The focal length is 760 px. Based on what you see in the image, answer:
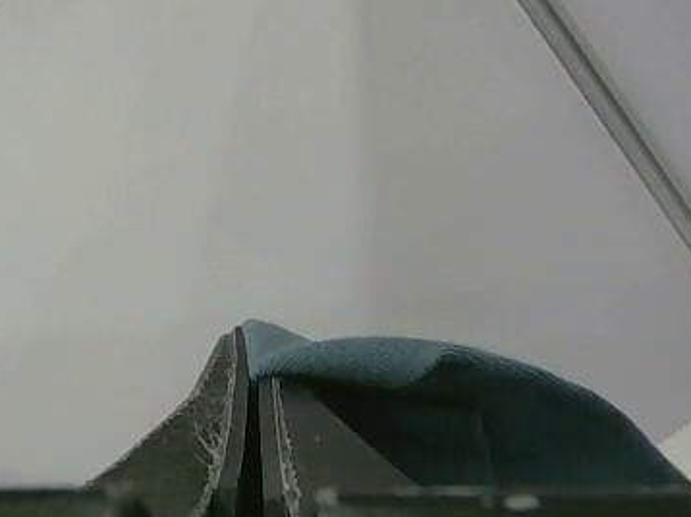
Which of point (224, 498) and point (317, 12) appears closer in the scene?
point (224, 498)

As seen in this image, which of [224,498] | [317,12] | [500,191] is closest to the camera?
[224,498]

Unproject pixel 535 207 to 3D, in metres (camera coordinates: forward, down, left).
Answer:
(0.902, -0.060, -0.218)

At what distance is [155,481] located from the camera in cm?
7.9

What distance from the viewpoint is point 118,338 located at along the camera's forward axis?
91.2 cm

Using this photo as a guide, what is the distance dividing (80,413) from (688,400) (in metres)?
0.766

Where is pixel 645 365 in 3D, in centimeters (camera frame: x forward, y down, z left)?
(97.1, 13.2, -36.6)

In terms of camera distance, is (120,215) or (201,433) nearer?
(201,433)

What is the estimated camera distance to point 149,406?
0.943 m

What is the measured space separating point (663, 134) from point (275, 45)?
414mm

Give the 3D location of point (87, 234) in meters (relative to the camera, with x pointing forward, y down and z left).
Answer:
(0.868, -0.029, 0.305)

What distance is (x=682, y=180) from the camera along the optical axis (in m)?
0.850

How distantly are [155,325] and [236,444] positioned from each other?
2.785 feet

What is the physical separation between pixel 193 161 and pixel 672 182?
538 millimetres

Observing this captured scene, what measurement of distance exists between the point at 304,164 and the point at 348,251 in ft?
0.385

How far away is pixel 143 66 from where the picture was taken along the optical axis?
816 millimetres

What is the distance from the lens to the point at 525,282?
93.0 centimetres

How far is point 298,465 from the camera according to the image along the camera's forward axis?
0.280ft

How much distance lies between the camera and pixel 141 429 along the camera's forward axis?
952 mm

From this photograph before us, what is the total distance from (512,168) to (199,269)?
38.2cm

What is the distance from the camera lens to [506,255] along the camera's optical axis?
91.8 cm

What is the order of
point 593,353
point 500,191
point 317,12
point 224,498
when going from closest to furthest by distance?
1. point 224,498
2. point 317,12
3. point 500,191
4. point 593,353
